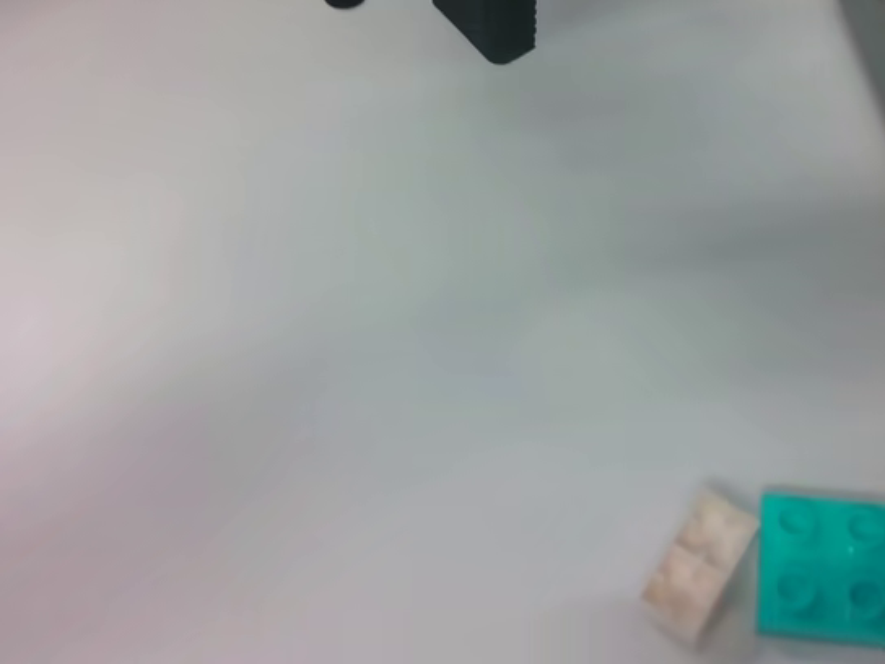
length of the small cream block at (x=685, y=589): 3.3 cm
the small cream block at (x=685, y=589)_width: 1.5 cm
